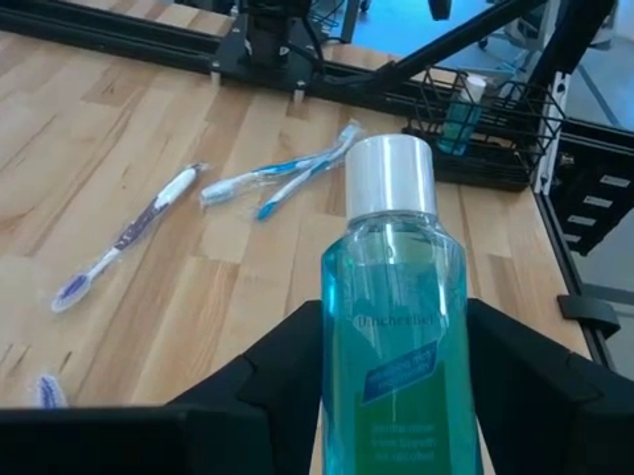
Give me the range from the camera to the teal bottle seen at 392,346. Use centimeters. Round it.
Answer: 9 centimetres.
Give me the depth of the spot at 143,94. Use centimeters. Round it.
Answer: 52 centimetres.
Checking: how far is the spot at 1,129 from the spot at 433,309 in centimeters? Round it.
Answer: 50 centimetres.
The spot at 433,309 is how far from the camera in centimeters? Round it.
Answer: 9 centimetres.
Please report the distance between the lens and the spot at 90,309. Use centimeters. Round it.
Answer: 33 centimetres.
